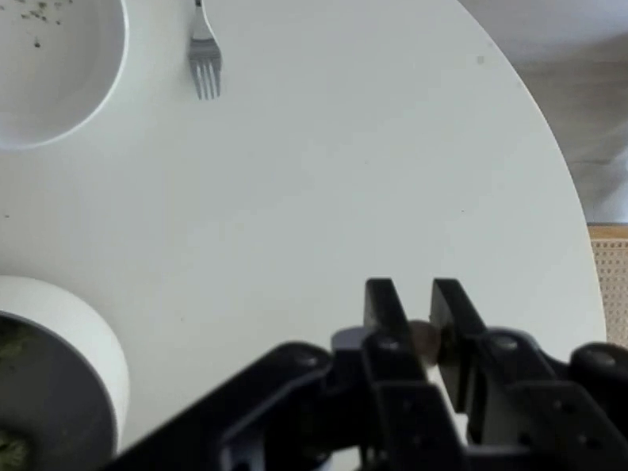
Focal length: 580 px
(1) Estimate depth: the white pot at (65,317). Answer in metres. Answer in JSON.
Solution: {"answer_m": 0.445}
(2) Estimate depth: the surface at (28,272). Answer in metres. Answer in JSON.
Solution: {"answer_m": 0.502}
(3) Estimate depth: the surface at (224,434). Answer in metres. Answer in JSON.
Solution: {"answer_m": 0.095}
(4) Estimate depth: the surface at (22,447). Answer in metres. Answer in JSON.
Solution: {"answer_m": 0.487}
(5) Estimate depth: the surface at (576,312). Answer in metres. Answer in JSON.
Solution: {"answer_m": 0.619}
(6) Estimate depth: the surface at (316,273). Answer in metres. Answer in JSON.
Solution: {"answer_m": 0.554}
